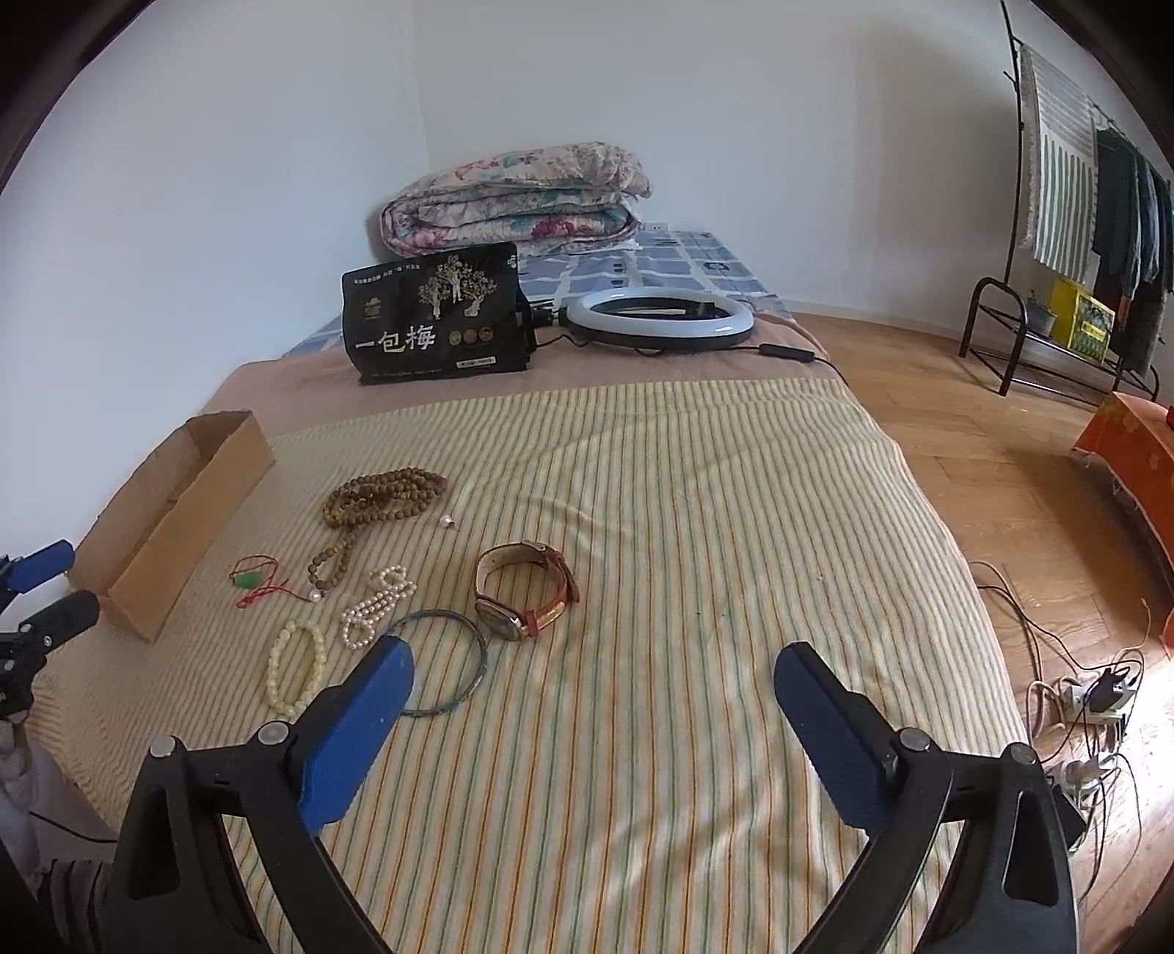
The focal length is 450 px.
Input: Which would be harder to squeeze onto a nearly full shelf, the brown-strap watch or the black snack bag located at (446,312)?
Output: the black snack bag
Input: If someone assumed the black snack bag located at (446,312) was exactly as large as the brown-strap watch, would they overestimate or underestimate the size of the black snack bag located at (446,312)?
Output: underestimate
